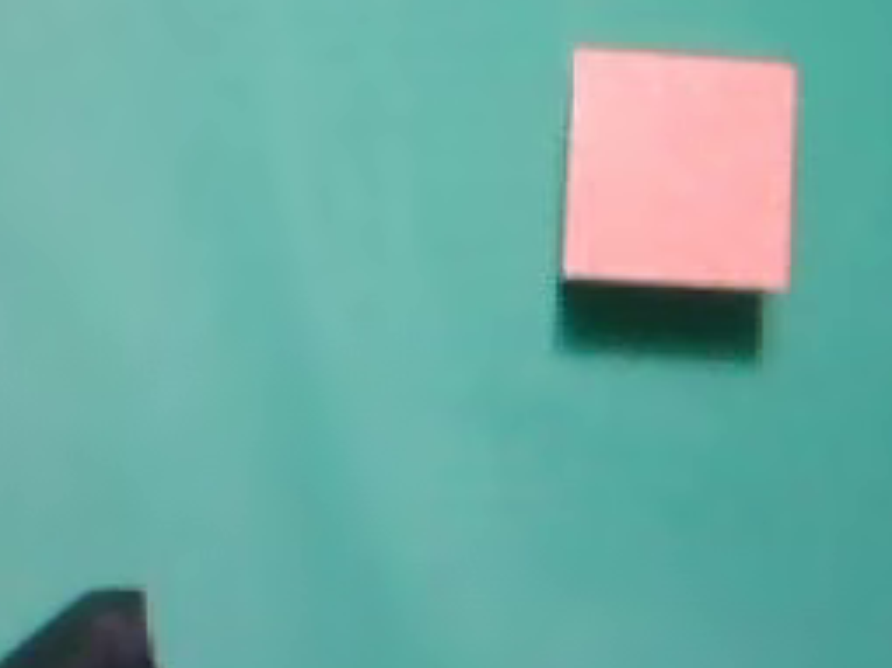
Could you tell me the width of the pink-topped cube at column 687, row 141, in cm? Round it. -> approximately 3 centimetres
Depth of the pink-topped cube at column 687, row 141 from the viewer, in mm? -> approximately 239 millimetres
